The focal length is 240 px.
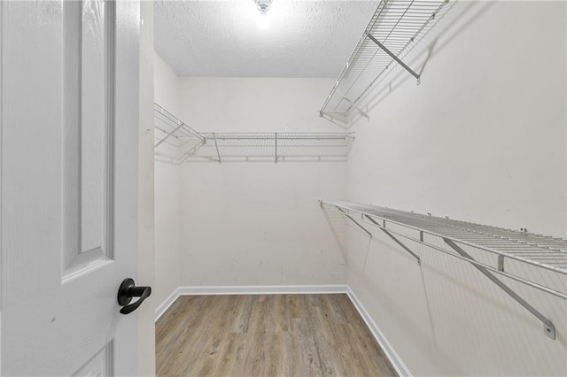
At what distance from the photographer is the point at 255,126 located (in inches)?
105

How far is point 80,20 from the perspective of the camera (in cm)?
47

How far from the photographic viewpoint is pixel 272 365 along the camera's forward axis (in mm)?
1602

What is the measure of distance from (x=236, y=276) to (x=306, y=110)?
201 cm

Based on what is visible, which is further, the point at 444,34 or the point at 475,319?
the point at 444,34

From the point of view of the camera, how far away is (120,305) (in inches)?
22.3

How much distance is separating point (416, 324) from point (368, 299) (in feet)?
2.48

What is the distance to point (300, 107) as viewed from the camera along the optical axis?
8.80 ft

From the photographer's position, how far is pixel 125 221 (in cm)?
60

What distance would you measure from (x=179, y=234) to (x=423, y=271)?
2.31 meters

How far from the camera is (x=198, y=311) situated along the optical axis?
7.56 feet

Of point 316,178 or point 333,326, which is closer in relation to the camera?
point 333,326

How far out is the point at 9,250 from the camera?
33 cm

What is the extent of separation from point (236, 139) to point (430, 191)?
1984 millimetres

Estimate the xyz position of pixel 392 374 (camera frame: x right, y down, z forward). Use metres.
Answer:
(0.68, 1.17, 1.51)

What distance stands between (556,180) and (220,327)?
221 cm

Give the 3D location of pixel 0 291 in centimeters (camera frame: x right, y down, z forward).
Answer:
(-38, 14, 32)

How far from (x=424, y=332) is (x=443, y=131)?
103 centimetres

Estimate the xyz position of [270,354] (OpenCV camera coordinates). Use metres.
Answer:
(-0.09, 1.17, 1.69)

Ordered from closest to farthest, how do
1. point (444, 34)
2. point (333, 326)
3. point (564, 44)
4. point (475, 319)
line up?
point (564, 44) → point (475, 319) → point (444, 34) → point (333, 326)

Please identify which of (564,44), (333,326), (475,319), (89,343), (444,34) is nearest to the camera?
(89,343)

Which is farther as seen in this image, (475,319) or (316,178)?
(316,178)

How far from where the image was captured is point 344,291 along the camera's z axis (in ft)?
8.73
